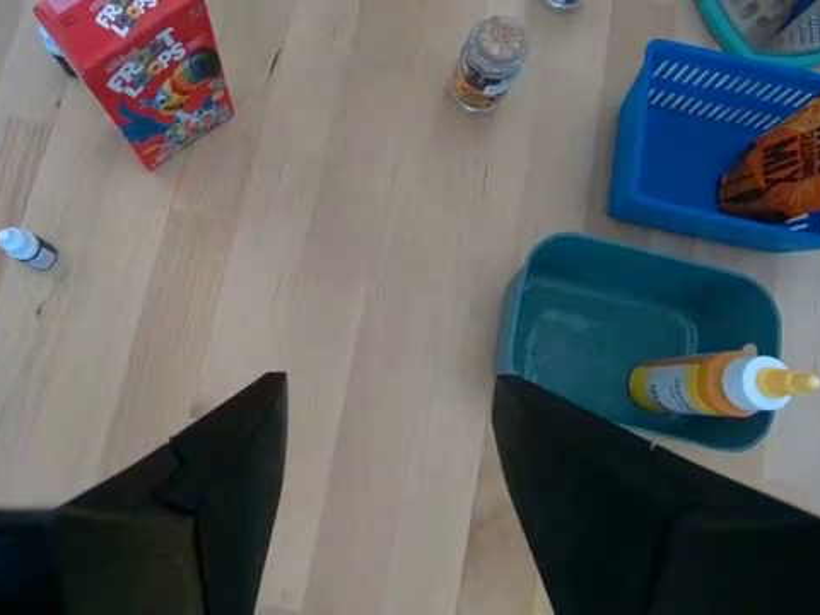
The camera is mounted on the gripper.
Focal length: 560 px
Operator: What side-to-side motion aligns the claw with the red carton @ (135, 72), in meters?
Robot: left: 0.119 m
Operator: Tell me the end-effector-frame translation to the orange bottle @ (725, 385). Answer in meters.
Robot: right: 0.186 m, down: 0.083 m and forward: 0.157 m
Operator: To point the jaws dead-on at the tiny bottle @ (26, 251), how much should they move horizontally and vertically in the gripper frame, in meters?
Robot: left: 0.203 m and down: 0.031 m
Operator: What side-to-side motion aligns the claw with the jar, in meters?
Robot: right: 0.079 m
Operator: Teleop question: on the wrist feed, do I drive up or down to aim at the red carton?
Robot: up
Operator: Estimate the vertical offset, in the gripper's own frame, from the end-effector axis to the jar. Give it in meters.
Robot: up: 0.076 m
